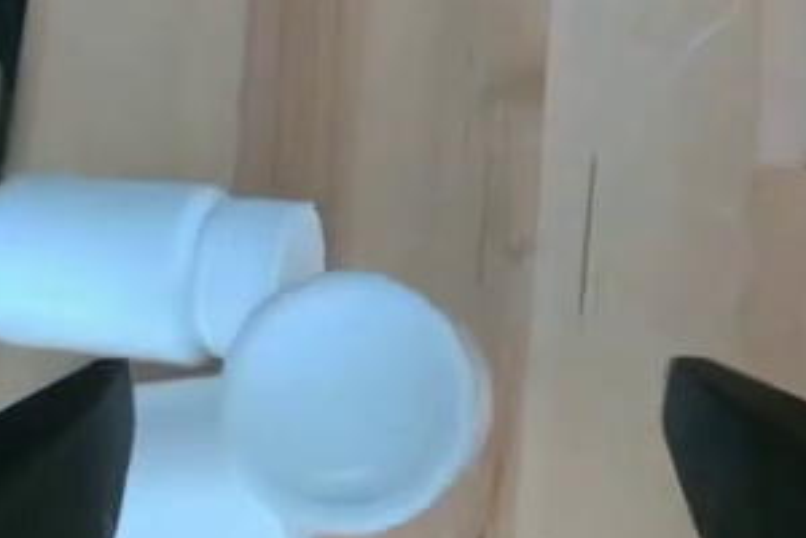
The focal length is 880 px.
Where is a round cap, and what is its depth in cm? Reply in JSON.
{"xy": [358, 391], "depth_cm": 13.2}
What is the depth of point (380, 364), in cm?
13.2
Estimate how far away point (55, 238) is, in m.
0.183
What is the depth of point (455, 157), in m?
0.205
